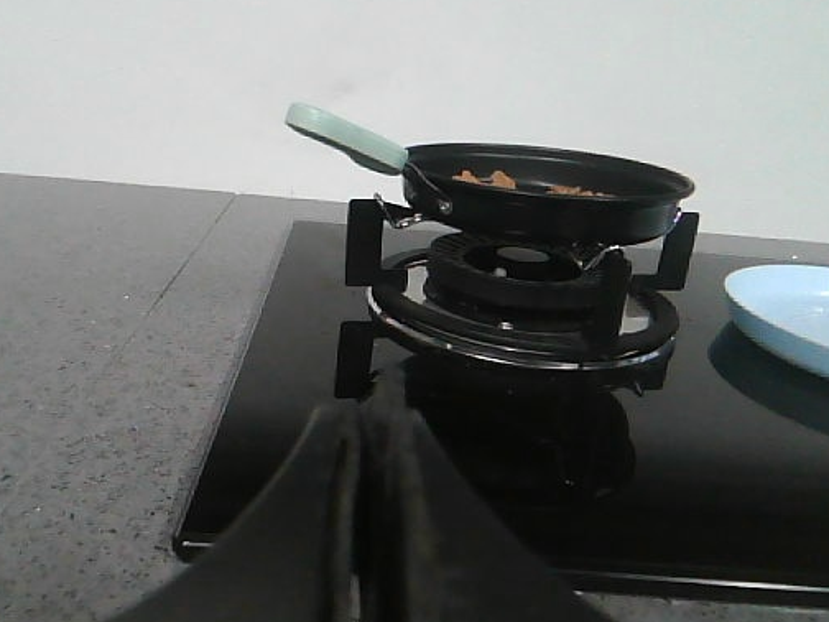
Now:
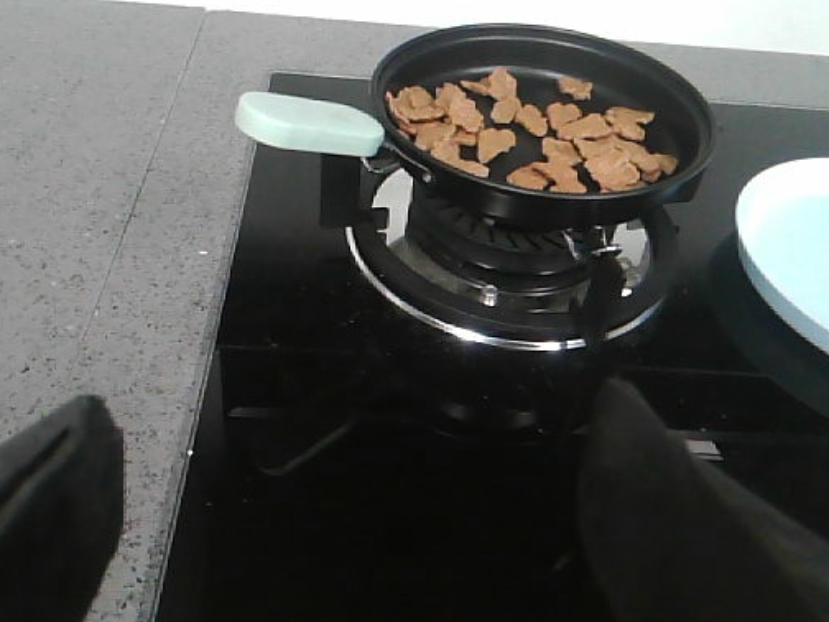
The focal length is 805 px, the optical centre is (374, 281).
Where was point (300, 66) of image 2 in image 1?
[318, 219]
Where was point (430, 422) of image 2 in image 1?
[457, 408]
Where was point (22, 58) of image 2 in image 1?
[73, 208]
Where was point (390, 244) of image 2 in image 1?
[409, 298]
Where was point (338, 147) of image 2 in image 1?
[371, 150]
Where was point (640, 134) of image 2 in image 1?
hidden
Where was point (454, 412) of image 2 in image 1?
[480, 403]
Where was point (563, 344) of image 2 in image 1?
[579, 365]
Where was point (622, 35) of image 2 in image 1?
hidden
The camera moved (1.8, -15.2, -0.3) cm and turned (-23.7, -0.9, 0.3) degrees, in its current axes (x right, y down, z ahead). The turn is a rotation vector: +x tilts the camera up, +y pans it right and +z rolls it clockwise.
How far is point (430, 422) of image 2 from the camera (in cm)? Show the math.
Same point in image 1: (457, 408)
Lens distortion: small
Without the rotation = (457, 408) rotated by (23.7, 0.9, -0.3) degrees = (472, 69)
Shift in y = 69 - 422 = -353 px
Pixels from centre = 69 - 281 = -212 px
Depth = (focal length × move down - pixels from centre × move ahead) / shift = (805 × (-15.2) - (-212) × (-0.3)) / (-353) = (-12236 - 63.6) / (-353) = -12299.6 / (-353) = 34.8 cm
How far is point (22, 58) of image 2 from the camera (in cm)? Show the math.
Same point in image 1: (73, 208)
Lens distortion: small
Without the rotation = (73, 208) rotated by (23.7, 0.9, -0.3) degrees = (46, -159)
Shift in y = -159 - 58 = -217 px
Pixels from centre = -159 - 281 = -440 px
Depth = (focal length × move down - pixels from centre × move ahead) / shift = (805 × (-15.2) - (-440) × (-0.3)) / (-217) = (-12236 - 132) / (-217) = -12368 / (-217) = 57.0 cm
